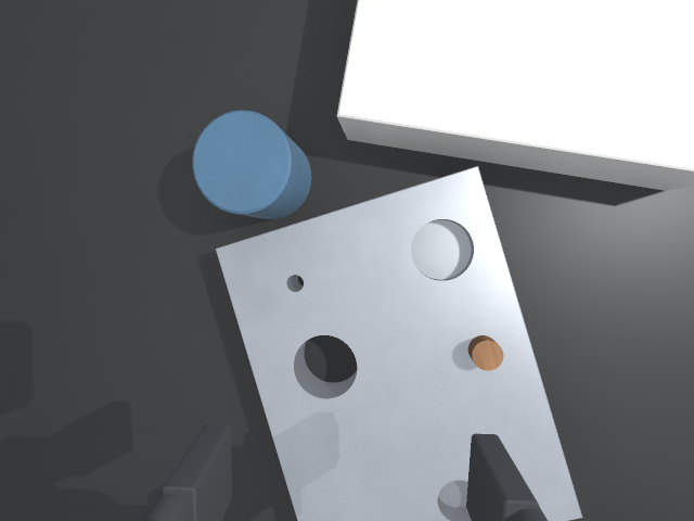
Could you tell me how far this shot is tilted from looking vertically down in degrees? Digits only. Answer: 7
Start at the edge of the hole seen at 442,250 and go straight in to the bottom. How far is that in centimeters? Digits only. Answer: 0.8
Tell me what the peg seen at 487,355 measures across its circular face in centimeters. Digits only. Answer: 1.4
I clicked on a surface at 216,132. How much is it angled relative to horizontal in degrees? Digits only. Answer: 0
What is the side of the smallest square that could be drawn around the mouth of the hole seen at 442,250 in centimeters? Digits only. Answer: 3.0
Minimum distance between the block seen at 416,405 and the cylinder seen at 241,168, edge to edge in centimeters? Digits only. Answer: 0.8
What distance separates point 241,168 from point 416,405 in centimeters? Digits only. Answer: 14.0
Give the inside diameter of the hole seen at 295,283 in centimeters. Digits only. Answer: 0.9
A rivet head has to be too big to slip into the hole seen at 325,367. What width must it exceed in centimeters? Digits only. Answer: 3.2
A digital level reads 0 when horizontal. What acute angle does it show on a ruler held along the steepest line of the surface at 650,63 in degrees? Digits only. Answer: 0
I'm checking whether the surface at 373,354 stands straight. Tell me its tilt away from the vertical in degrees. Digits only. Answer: 90
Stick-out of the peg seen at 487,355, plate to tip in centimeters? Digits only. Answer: 1.1
